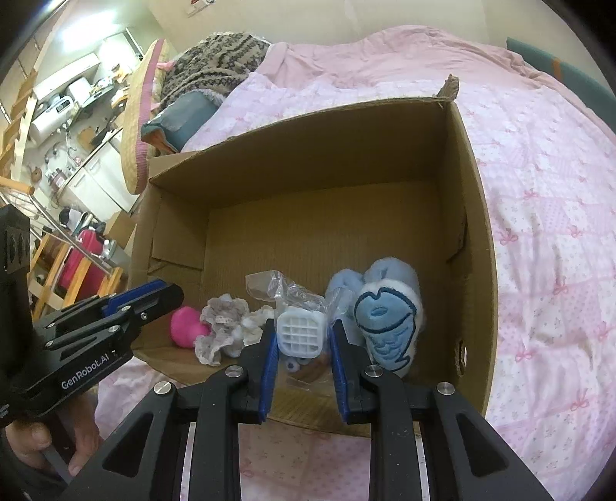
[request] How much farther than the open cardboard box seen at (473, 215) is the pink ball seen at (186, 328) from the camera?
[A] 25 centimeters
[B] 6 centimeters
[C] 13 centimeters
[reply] C
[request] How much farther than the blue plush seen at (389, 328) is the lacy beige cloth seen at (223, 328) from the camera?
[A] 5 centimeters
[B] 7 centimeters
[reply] B
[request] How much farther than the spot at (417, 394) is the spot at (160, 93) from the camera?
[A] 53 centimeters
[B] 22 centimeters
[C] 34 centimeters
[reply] A
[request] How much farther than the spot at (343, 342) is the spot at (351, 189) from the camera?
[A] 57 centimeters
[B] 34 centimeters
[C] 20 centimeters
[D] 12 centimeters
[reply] D
